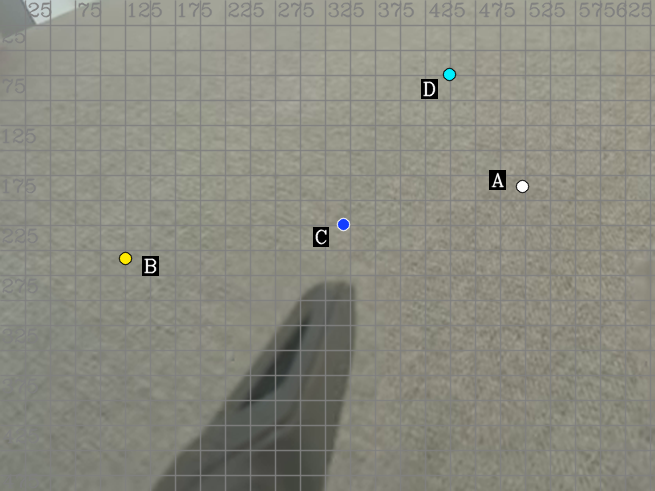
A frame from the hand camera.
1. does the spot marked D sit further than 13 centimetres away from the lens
yes
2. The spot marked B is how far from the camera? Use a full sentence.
The camera sees the spot marked B at a depth of 21.3 centimetres.
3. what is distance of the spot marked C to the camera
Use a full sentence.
Relative to the camera, the spot marked C sits at a depth of 19.3 centimetres.
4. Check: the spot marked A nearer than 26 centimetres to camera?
yes
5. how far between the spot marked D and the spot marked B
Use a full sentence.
The distance separating the spot marked D and the spot marked B is roughly 11.5 centimetres.
